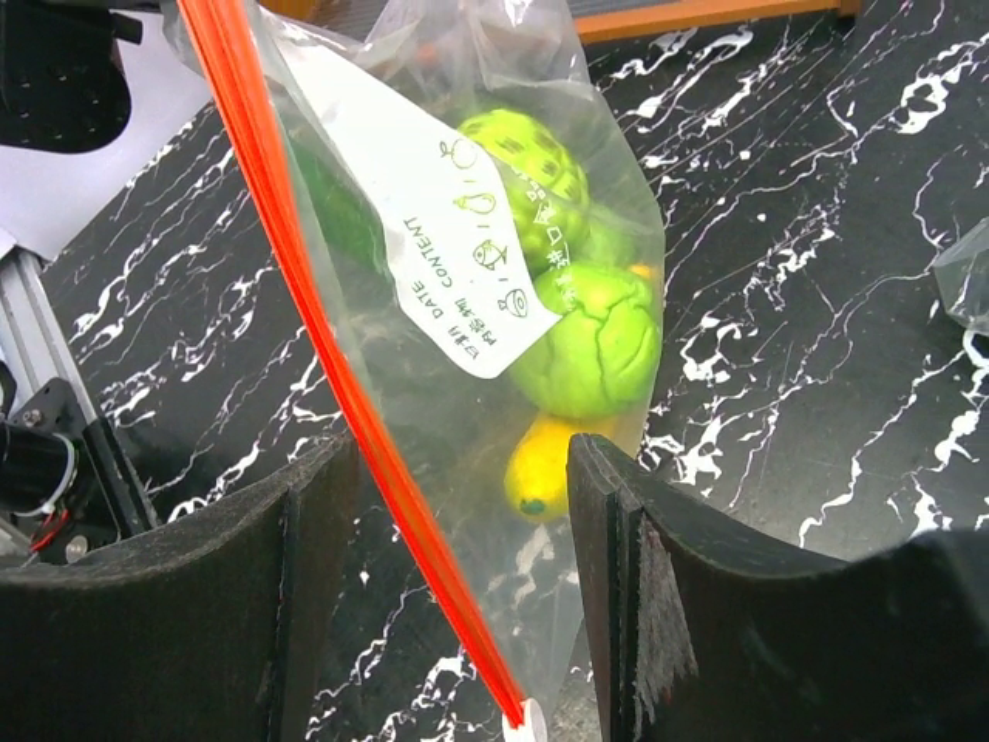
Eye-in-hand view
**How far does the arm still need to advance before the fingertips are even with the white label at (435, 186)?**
0.083 meters

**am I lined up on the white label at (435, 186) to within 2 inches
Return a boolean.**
true

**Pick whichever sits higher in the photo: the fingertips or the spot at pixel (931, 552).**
the fingertips

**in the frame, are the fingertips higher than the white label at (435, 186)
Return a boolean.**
false

